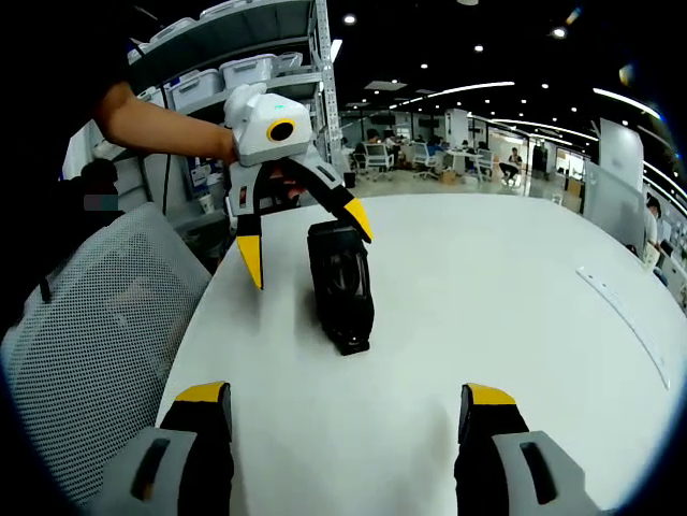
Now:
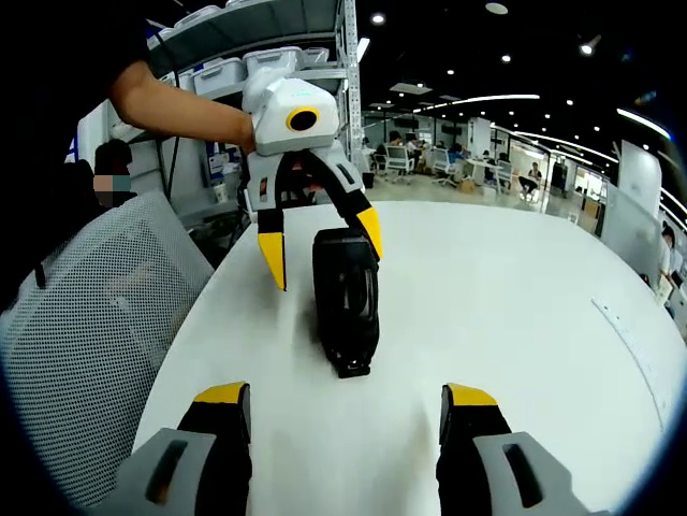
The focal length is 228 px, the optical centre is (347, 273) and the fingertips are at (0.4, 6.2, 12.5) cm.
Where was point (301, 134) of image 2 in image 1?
[280, 144]
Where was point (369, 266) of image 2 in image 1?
[359, 250]
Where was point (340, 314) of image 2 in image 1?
[338, 295]
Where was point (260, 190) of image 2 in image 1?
[240, 199]
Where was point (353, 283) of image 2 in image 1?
[346, 266]
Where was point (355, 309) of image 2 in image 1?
[351, 288]
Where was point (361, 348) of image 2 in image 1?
[360, 324]
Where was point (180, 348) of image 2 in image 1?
[185, 355]
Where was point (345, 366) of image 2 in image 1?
[346, 343]
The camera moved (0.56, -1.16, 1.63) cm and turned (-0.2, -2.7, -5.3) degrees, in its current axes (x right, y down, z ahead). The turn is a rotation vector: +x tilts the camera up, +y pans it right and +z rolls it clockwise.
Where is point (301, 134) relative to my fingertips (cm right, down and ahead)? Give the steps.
Match in image 1: (280, 144)
Lens distortion: too large to triangulate
Depth by eye: about 16.9 cm
Right of the camera: about -4.0 cm
Down from the camera: about -12.0 cm
From the fingertips = (right, down, depth) - fingertips = (-4.0, -12.0, 16.9) - (0.4, 6.2, 12.5) = (-4.4, -18.2, 4.4) cm
Between the fingers? no
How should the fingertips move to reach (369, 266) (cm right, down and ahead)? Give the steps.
Match in image 1: (359, 250)
Lens distortion: small
Without the rotation = (359, 250) rotated by (0.2, 2.7, 5.3) degrees = (372, 251)
Shift in y = 251 - 266 = -15 px
Pixels from centre = 251 - 273 = -22 px
Depth = (focal length * move down - pixels from centre * move ahead) / shift = (228 * (-1.16) - (-22) * 1.63) / (-15) = (-264.48 - (-35.86)) / (-15) = -228.62 / (-15) = 15.2 cm
Right of the camera = (x - centre x) * depth / focal length = (369 - 347) * 15.2 / 228 = 1.5 cm
Down from the camera = (y - centre y) * depth / focal length = (266 - 273) * 15.2 / 228 = -0.5 cm
From the fingertips = (right, down, depth) - fingertips = (1.5, -0.5, 15.2) - (0.4, 6.2, 12.5) = (1.1, -6.7, 2.7) cm
Between the fingers? no
